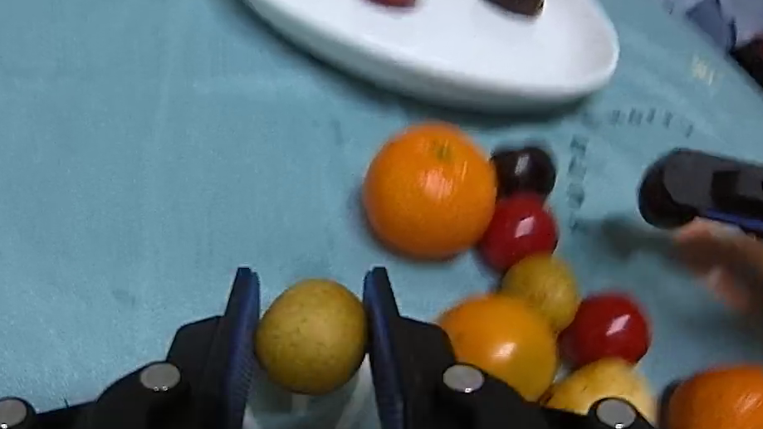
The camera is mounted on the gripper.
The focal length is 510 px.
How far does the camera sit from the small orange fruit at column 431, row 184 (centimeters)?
15.4 centimetres

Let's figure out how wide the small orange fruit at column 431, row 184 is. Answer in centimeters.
4.4 centimetres

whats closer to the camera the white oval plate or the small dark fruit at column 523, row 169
the small dark fruit

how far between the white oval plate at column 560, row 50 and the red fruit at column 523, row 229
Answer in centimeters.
17.8 centimetres

